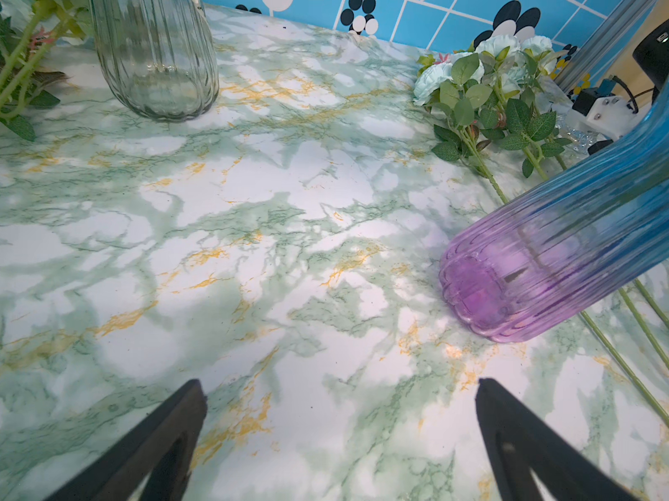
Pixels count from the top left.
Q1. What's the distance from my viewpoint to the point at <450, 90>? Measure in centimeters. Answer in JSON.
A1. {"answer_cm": 40.1}

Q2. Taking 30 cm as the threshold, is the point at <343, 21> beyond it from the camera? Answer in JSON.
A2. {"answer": true}

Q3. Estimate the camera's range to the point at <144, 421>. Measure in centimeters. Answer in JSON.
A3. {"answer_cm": 7.9}

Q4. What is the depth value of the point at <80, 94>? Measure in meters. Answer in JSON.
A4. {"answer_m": 0.276}

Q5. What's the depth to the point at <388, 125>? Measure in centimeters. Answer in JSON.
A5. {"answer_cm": 39.9}

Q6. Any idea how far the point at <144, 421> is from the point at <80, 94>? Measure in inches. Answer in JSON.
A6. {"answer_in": 13.5}

